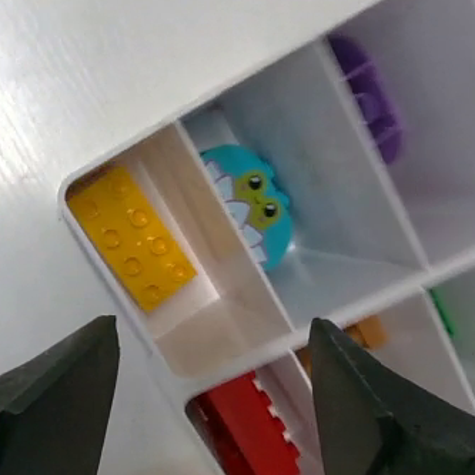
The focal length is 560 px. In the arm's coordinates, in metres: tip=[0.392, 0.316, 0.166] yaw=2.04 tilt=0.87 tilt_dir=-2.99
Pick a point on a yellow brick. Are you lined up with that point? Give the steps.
Yellow brick: at (109, 206)
Spot straight below the gripper: (133, 287)
Gap right in the image ≈ -0.011 m
Gap up in the image ≈ 0.038 m
Image right, in the arm's axes = (cos(yaw), sin(yaw)) = (cos(2.04), sin(2.04)) = (-0.452, 0.892)
Image up, in the arm's axes = (-sin(yaw), cos(yaw)) = (-0.892, -0.452)
Move = gap right * image right + gap up * image up = -0.011 * (-0.452, 0.892) + 0.038 * (-0.892, -0.452) = (-0.029, -0.027) m
Goal = tip + move = (0.392, 0.316) + (-0.029, -0.027) = (0.363, 0.289) m
Distance to move = sqrt((-0.029)^2 + (-0.027)^2) = 0.040 m
Lined up (within 0.02 m)? 0.040 >= 0.02, so no
